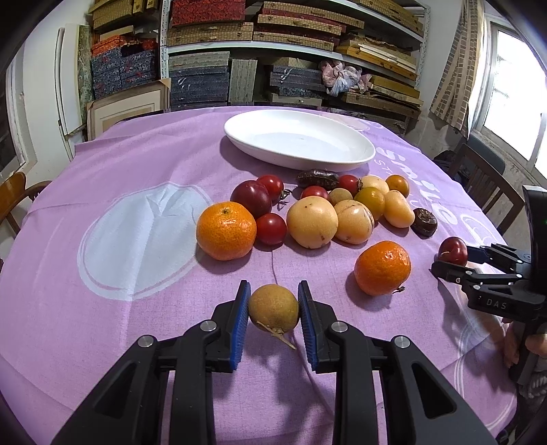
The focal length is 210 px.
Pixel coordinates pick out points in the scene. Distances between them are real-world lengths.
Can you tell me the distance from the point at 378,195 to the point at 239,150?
0.722 feet

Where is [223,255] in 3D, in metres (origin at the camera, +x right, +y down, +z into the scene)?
(-0.038, 0.017, 0.153)

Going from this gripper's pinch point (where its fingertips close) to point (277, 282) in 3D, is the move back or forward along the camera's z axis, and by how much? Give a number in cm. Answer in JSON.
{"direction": "forward", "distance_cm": 3.1}

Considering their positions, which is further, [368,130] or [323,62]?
[323,62]

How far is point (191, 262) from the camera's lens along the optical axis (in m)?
0.17

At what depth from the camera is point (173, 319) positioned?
13.1 cm

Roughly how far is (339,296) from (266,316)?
0.08m

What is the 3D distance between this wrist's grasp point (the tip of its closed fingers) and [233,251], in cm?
4.3

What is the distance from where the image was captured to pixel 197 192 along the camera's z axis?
231 millimetres

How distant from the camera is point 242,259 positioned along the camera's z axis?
174 mm

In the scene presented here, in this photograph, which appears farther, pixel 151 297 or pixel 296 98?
pixel 296 98

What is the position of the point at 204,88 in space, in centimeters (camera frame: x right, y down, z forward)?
(-45.3, -93.5, 107.1)

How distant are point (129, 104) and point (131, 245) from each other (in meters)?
1.35

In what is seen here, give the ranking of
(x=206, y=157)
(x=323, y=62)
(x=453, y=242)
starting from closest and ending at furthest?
(x=453, y=242), (x=206, y=157), (x=323, y=62)

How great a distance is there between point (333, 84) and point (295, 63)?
0.30m

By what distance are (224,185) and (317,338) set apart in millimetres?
212

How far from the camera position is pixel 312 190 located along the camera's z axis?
0.685 feet

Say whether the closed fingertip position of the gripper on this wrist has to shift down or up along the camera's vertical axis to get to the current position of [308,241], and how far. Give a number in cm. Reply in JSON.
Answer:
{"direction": "up", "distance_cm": 2.7}

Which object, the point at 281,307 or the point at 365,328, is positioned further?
the point at 365,328

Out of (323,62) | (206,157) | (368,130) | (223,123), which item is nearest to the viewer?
(206,157)

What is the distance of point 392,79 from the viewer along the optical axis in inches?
44.15

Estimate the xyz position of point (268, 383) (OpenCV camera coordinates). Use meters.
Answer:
(-0.004, 0.095, 0.108)

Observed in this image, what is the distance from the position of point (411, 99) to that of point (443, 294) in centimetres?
171.7

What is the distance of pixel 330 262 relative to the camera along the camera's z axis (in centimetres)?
18.0

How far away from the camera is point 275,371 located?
4.50 inches

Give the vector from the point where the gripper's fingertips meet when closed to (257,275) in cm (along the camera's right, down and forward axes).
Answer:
(-1.3, -0.1, 3.5)

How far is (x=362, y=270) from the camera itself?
0.472 feet
